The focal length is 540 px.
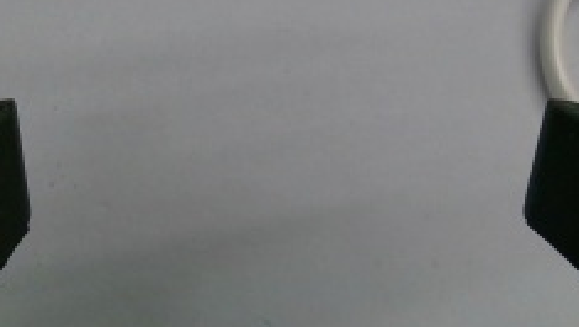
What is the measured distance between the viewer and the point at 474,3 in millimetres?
199

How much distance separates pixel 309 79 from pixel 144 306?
0.274ft

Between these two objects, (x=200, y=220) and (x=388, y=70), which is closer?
(x=200, y=220)

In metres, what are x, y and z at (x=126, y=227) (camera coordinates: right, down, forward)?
(-0.043, 0.017, 0.141)

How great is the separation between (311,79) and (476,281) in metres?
0.077

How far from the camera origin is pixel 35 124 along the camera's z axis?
0.468ft

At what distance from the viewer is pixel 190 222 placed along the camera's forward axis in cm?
14.6

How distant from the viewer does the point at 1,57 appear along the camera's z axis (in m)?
0.146

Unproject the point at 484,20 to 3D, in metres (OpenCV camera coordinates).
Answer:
(0.071, -0.053, 0.198)

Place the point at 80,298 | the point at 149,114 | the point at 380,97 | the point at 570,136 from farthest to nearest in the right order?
the point at 380,97
the point at 149,114
the point at 80,298
the point at 570,136

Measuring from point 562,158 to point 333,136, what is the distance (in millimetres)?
79

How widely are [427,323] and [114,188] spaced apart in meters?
0.093

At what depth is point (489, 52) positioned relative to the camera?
0.632ft

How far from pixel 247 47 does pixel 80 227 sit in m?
0.075

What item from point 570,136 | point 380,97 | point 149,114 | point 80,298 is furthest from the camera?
point 380,97

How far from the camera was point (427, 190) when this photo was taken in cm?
16.8

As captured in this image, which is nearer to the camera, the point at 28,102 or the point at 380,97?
the point at 28,102

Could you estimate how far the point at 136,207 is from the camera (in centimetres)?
14.3

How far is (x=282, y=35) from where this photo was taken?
0.567ft

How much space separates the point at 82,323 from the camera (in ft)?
0.429

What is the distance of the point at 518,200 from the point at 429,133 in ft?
0.111

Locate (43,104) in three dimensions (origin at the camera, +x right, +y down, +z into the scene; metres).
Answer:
(-0.070, -0.017, 0.145)

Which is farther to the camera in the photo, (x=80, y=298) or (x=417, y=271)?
(x=417, y=271)
